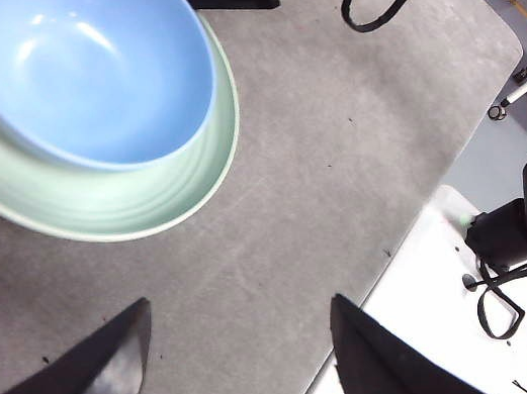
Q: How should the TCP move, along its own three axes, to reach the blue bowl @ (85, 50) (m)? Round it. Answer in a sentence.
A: The hand-frame displacement from the fingertips to the blue bowl @ (85, 50) is 0.11 metres to the left, 0.06 metres up and 0.23 metres forward.
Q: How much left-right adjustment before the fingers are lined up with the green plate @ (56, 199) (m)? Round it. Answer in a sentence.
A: Lining my fingers up with the green plate @ (56, 199) takes a sideways move of 0.12 metres to the left.
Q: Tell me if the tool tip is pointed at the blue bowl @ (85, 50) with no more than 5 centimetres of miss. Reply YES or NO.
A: NO
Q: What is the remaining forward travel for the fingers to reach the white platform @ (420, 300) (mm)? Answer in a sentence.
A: Only counting the approach direction, the white platform @ (420, 300) is forward of the fingertip plane by 280 millimetres.
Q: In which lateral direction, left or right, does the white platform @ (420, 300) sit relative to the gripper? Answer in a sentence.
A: Horizontally, the white platform @ (420, 300) is offset from the gripper to the right.
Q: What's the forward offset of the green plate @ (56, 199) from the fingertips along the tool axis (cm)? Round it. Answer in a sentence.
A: The gripper's remaining advance to be level with the green plate @ (56, 199) is 17 centimetres.
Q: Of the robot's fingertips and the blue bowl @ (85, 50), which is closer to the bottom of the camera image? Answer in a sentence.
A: The robot's fingertips are closer to the bottom edge than the blue bowl @ (85, 50).
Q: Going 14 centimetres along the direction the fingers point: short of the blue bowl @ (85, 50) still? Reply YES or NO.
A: YES
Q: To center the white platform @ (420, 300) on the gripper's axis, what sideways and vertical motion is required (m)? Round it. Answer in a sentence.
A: To center the white platform @ (420, 300) on the tool axis, the gripper moves 0.17 metres to the right and 0.18 metres down.
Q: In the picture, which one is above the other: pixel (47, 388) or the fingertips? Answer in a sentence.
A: In the picture, the fingertips are above pixel (47, 388).
